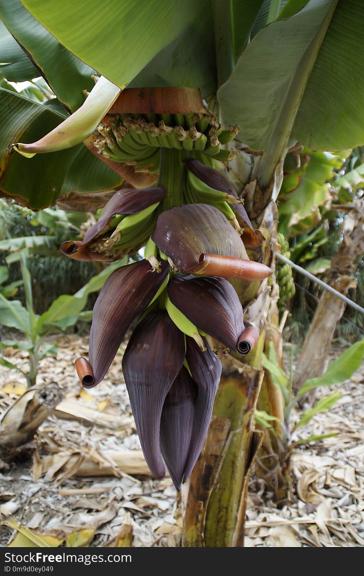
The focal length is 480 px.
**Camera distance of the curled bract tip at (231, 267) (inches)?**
21.4 in

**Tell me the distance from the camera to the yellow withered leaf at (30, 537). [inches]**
48.8 in

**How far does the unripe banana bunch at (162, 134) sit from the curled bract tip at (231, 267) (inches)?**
9.3 in

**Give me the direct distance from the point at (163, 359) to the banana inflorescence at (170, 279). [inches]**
4.6 in

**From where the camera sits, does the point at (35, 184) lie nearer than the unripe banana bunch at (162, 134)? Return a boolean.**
False

